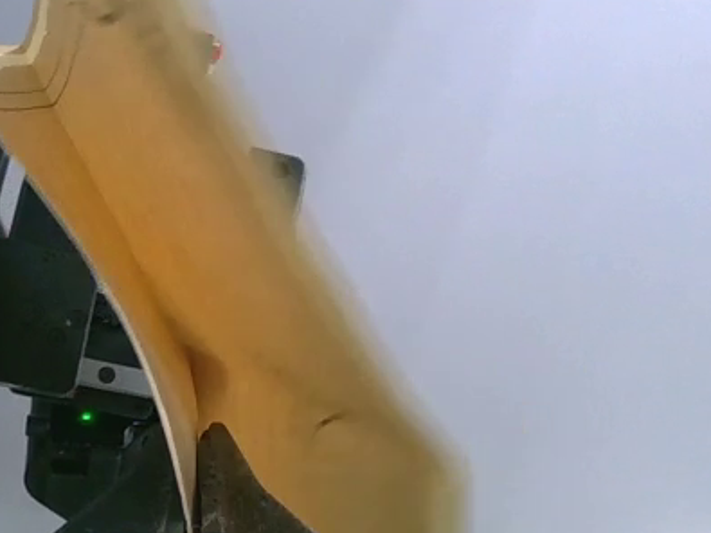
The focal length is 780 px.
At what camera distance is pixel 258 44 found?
0.75 meters

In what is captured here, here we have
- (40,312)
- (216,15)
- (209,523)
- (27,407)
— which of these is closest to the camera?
(209,523)

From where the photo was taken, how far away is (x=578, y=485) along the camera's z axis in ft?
3.03

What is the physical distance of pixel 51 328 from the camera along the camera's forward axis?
9.57 inches

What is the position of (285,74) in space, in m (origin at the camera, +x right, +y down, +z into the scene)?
(-0.070, -0.182, 0.759)

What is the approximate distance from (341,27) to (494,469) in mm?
503

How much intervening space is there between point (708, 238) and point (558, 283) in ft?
0.48

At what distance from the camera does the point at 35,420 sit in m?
0.36

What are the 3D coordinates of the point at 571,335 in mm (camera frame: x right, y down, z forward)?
(219, 74, 862)

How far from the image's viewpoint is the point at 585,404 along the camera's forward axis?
35.04 inches

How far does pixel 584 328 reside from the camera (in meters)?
0.86

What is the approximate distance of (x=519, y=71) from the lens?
78.1 cm

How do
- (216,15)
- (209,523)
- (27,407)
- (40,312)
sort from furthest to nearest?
1. (27,407)
2. (216,15)
3. (40,312)
4. (209,523)

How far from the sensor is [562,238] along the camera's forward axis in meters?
0.83

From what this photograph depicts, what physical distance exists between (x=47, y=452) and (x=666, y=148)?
2.192ft

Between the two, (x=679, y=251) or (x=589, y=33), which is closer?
(x=589, y=33)

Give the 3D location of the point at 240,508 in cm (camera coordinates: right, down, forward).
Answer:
(-1.4, 2.9, 9.1)

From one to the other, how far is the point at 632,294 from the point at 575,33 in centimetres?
26.6

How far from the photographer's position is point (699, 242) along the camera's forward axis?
2.771 feet

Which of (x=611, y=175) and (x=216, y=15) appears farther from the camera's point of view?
(x=611, y=175)

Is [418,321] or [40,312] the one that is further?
[418,321]

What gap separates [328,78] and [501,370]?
0.35 metres

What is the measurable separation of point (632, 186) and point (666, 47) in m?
0.13
